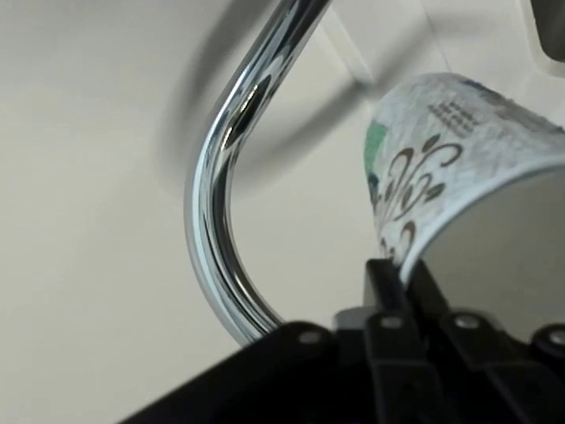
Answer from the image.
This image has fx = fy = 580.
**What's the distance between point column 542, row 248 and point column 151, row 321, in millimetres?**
around 324 millimetres

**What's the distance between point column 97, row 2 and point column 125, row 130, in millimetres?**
around 83 millimetres

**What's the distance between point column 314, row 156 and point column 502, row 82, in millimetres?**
around 260 millimetres

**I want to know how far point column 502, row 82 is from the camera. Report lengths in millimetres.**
around 682 millimetres

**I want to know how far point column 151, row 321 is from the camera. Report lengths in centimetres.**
around 45.2 centimetres

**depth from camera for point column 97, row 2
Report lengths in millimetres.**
around 373 millimetres

